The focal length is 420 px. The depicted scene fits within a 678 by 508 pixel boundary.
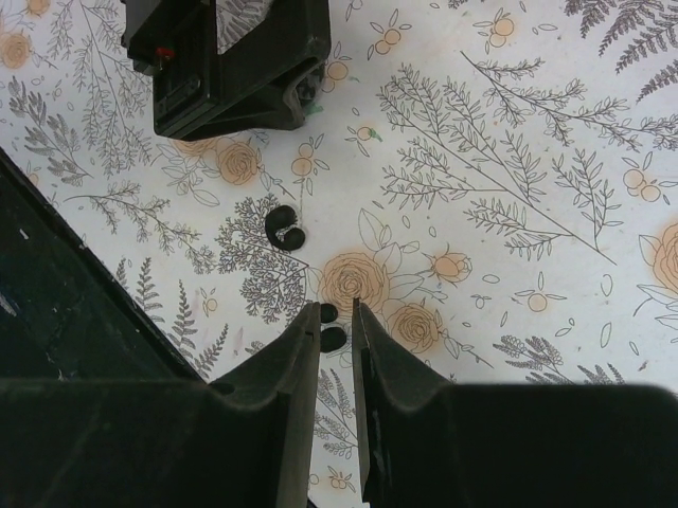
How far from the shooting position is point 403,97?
9.32 inches

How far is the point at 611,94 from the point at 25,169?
38.4 cm

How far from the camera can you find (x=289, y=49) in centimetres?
13.6

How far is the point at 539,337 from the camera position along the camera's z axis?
21.2 cm

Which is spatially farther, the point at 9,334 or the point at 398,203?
the point at 9,334

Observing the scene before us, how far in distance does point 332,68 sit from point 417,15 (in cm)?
5.7

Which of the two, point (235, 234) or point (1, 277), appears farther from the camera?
point (1, 277)

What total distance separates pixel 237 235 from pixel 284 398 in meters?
0.202

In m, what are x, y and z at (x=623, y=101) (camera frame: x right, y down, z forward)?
(0.144, -0.080, 0.208)

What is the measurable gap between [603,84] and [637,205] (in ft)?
0.213

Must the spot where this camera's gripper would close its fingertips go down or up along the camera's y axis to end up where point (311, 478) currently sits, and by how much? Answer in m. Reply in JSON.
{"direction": "down", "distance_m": 0.108}

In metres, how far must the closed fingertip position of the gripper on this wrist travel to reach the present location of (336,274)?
0.093

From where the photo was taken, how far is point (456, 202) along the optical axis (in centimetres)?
22.6

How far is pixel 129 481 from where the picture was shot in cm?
3.0

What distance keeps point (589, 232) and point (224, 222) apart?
206 mm

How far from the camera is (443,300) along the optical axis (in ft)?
0.740

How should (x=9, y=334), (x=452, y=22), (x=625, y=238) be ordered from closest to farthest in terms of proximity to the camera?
(x=625, y=238), (x=452, y=22), (x=9, y=334)

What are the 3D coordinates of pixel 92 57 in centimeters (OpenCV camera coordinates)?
(-17.7, -14.4, 29.5)

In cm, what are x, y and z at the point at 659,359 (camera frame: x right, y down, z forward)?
(15.5, 4.9, 19.9)

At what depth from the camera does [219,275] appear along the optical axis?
260 mm

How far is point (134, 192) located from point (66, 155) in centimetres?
6.7

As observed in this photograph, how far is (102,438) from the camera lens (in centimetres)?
3.2

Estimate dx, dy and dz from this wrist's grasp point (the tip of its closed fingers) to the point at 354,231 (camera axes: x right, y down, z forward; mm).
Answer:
(10, -35, 91)

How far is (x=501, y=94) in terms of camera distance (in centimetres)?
22.3

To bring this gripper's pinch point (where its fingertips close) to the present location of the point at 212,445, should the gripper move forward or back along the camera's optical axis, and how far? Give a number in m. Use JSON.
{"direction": "back", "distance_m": 0.112}

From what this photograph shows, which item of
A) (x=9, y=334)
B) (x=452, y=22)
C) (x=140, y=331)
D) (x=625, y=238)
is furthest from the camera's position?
(x=9, y=334)

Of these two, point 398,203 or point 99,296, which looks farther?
point 99,296
